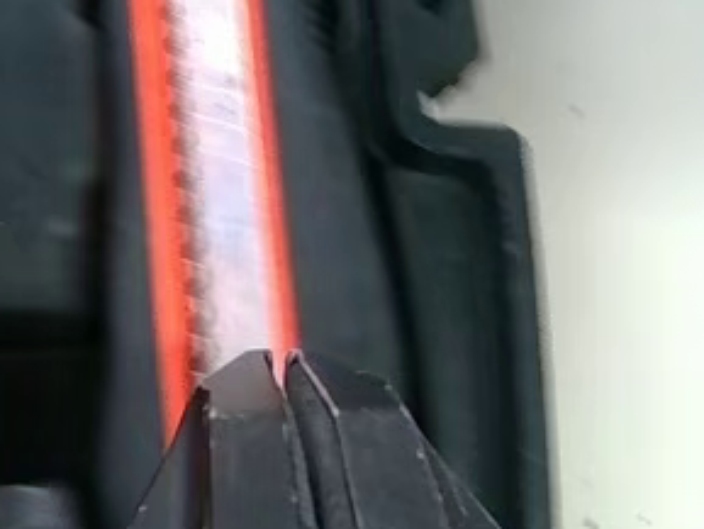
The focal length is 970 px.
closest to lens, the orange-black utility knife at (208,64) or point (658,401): orange-black utility knife at (208,64)
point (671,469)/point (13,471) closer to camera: point (13,471)
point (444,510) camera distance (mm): 70
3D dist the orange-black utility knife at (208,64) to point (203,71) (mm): 1
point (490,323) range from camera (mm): 119
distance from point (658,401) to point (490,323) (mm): 44
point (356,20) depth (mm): 125
